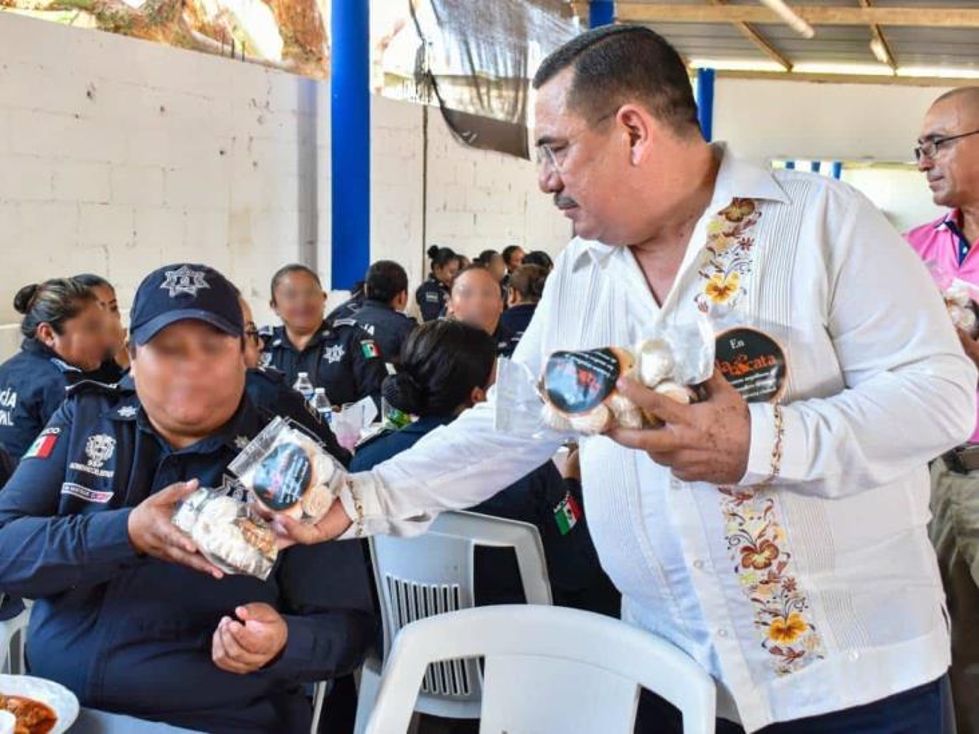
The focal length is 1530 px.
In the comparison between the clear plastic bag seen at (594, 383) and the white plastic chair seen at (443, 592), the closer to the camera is the clear plastic bag.
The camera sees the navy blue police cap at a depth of 2.3 m.
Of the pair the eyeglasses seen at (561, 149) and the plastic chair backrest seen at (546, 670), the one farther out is the plastic chair backrest.
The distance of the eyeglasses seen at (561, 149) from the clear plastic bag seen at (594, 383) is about 0.4 m.
